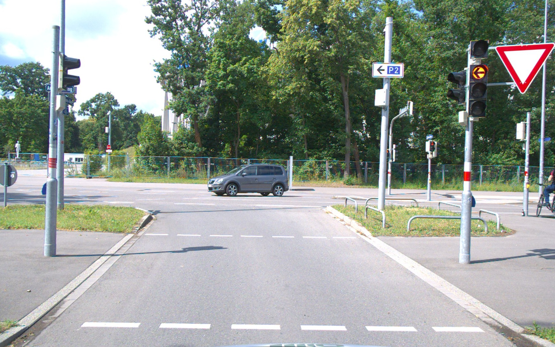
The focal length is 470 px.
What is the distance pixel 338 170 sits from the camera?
43.2 metres

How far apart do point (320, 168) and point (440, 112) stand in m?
12.9

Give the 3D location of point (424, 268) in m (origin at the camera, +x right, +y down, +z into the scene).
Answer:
(2.23, 1.46, 7.28)

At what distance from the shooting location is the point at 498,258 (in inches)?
318

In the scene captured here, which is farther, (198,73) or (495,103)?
(495,103)

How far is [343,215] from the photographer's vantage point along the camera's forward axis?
13808 millimetres

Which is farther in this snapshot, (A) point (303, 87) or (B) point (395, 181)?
(B) point (395, 181)

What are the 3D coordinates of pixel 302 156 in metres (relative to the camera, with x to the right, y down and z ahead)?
(1.91, -1.25, 43.87)

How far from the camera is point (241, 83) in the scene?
40.9m

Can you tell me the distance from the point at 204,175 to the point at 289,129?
13.5 meters

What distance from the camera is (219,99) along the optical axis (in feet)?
149

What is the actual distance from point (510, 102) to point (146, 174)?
3465 cm

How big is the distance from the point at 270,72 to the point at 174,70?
8633 mm

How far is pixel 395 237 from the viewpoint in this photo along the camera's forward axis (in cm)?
1024

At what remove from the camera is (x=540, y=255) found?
8329 mm

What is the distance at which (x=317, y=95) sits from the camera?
41.6 m

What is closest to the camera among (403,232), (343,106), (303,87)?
(403,232)

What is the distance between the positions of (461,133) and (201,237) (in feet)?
128

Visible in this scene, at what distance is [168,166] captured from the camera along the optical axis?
140ft

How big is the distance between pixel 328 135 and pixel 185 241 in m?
36.8

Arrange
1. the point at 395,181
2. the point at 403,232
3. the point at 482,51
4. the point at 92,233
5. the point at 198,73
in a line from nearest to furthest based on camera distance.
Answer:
the point at 482,51
the point at 92,233
the point at 403,232
the point at 395,181
the point at 198,73

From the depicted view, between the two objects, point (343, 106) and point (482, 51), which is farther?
point (343, 106)

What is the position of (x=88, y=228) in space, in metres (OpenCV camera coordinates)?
(-4.28, 1.22, 10.32)
